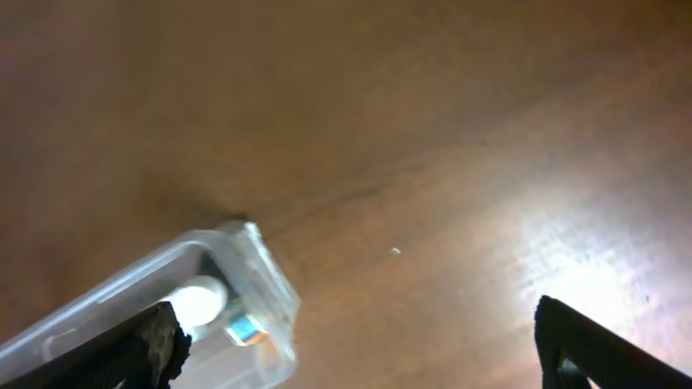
The distance between the lens and pixel x=474, y=264 is 34.4 centimeters.
In camera coordinates, pixel x=454, y=331 has a depth of 35.7 centimeters.
The distance from the camera to pixel x=438, y=344 comes out to 36.0 centimeters.
The distance from the camera to pixel x=476, y=93 comes out to 31.8 centimeters.
In camera coordinates, pixel x=588, y=184 has a depth of 32.5 centimeters.
As the crow flies, pixel x=588, y=184 to pixel x=454, y=331 is 19.2 centimeters.
In camera coordinates, pixel x=375, y=349 has a depth of 36.5 centimeters.
